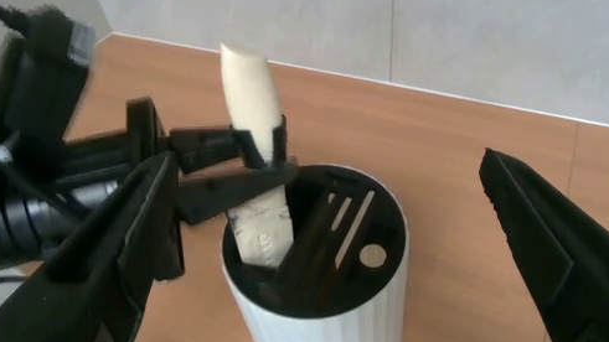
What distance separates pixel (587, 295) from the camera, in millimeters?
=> I'd estimate 75mm.
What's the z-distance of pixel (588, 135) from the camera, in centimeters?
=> Roughly 62.7cm from the viewpoint.
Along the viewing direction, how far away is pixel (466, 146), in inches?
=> Roughly 25.3in.
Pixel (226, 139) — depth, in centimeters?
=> About 25.8cm from the camera.
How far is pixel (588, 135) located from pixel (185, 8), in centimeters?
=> 84.5cm or so.
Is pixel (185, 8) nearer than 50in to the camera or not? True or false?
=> True.
